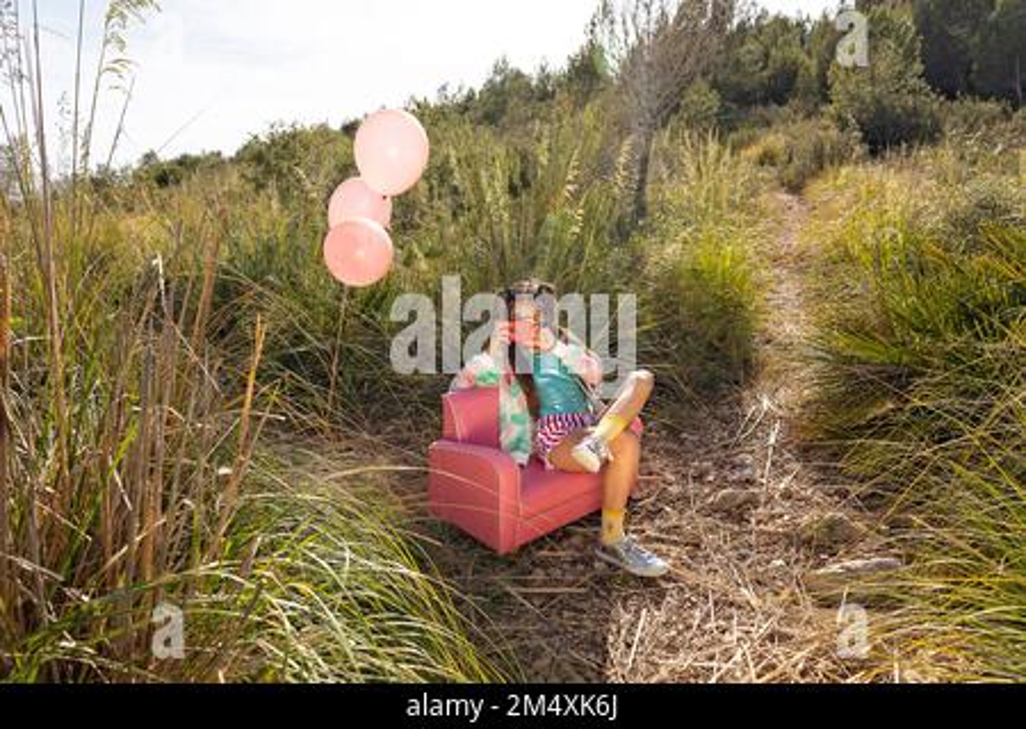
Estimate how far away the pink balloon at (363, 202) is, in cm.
381.4
